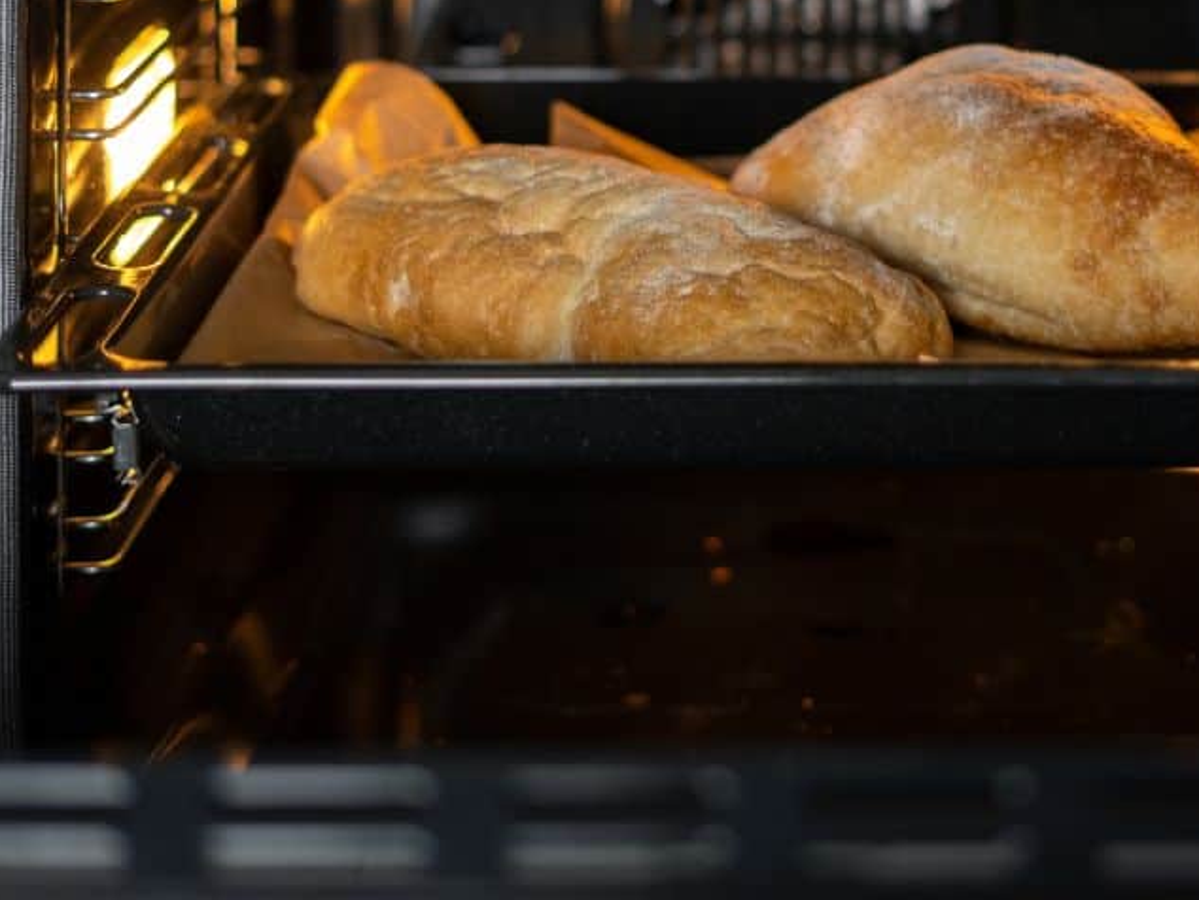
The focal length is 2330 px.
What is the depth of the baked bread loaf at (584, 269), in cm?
118.5
